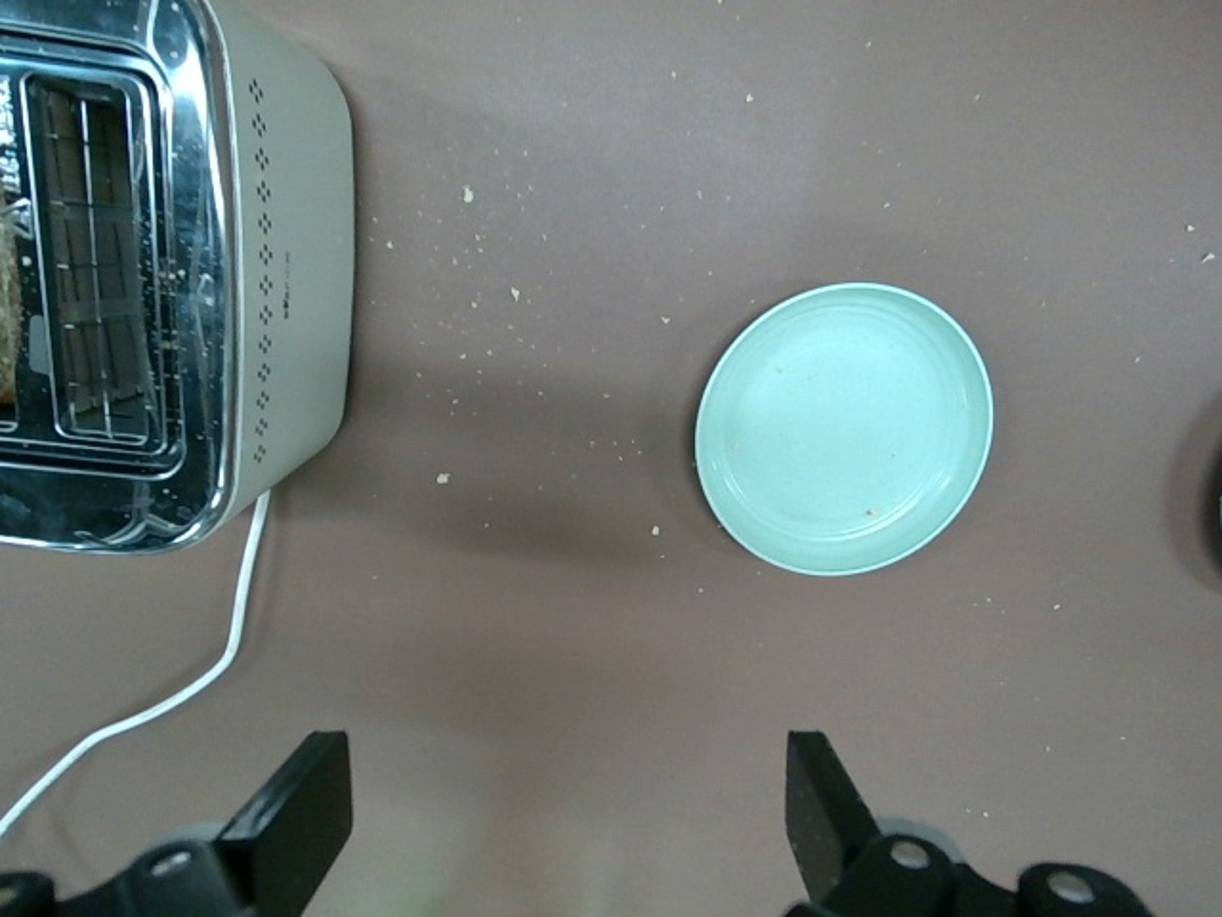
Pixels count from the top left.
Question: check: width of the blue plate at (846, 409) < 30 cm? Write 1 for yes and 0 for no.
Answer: 1

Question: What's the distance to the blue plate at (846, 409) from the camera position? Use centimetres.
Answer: 49.9 cm

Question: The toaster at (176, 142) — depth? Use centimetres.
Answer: 27.5 cm

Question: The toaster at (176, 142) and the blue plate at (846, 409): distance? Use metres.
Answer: 0.399 m

